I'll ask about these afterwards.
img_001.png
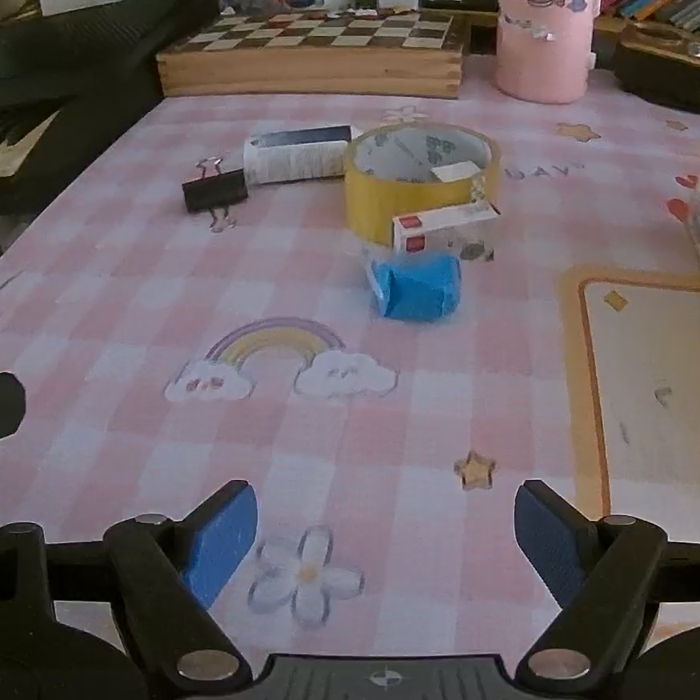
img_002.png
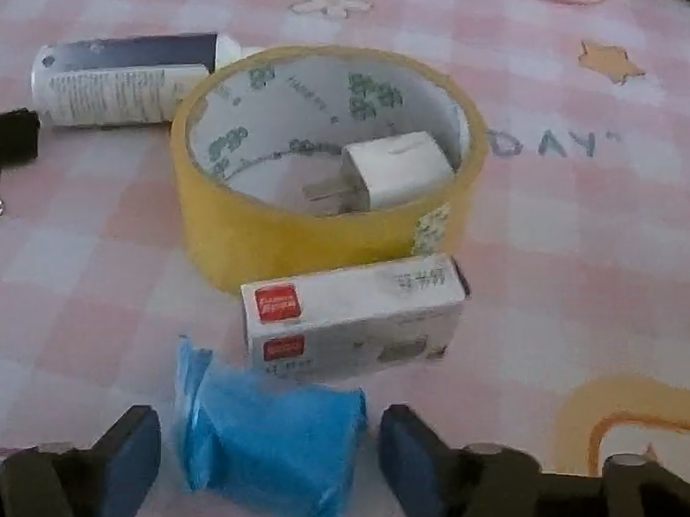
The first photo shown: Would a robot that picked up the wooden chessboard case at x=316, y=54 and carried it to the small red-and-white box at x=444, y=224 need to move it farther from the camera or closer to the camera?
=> closer
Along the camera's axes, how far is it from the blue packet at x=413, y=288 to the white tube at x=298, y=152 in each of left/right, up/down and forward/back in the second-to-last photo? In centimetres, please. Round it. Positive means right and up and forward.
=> (-7, 10, 9)
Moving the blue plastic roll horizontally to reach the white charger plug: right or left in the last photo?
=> right
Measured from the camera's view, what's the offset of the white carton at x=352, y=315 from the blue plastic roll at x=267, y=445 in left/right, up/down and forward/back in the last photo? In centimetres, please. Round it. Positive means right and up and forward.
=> (2, 3, 1)
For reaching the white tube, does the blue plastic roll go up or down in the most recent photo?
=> up
